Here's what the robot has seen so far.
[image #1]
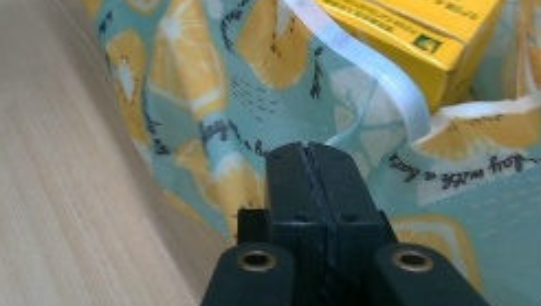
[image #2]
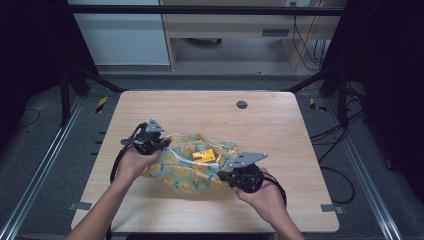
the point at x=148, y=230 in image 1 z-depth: 23.2 cm
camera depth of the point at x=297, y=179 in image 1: 9.3 cm
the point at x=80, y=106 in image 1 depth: 28.0 cm
